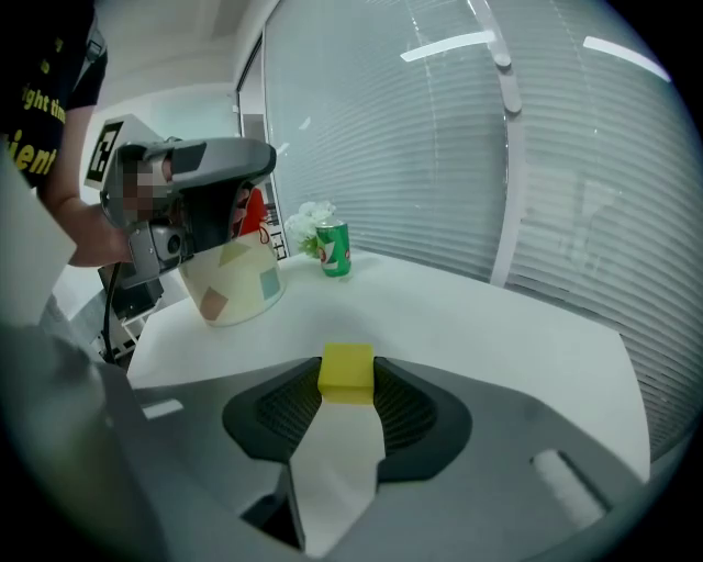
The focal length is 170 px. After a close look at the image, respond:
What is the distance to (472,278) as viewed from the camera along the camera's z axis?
13.09 inches

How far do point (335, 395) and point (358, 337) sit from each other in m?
0.10

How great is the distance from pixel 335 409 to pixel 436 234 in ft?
1.28

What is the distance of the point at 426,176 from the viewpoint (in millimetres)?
324

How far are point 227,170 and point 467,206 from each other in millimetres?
390

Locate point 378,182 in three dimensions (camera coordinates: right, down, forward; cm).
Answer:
(7.6, -25.9, 42.1)

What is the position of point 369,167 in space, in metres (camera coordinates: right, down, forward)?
(0.053, -0.308, 0.419)

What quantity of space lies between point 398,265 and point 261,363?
0.34 metres

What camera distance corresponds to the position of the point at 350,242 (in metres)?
0.60

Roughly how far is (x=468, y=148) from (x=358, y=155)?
0.30 meters

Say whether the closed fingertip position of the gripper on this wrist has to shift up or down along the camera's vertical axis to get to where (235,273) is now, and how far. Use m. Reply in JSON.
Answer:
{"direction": "up", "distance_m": 0.056}

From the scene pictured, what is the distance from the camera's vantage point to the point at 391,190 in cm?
40.4

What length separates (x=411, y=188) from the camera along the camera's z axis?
1.188 ft

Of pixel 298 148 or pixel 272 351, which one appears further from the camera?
pixel 298 148

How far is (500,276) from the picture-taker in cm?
27.0

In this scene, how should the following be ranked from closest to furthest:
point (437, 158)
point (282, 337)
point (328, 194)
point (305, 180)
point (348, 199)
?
point (282, 337)
point (437, 158)
point (348, 199)
point (328, 194)
point (305, 180)

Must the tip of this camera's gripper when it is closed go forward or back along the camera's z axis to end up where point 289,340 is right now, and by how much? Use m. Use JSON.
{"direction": "forward", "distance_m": 0.094}

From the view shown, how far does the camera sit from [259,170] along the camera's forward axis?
0.10 metres

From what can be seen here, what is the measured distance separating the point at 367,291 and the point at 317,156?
22.26 inches

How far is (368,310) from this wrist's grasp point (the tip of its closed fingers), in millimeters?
144

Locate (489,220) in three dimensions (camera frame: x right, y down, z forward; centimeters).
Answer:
(27.5, -11.2, 26.4)

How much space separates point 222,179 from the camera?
0.09m

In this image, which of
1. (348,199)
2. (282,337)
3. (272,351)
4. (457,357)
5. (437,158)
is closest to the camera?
(457,357)

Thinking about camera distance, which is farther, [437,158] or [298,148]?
[298,148]

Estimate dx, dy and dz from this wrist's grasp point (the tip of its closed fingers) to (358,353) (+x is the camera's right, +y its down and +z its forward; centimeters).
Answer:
(1.2, 0.1, 0.1)

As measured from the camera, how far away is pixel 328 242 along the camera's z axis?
30.9 cm

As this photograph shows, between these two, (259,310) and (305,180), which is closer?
(259,310)
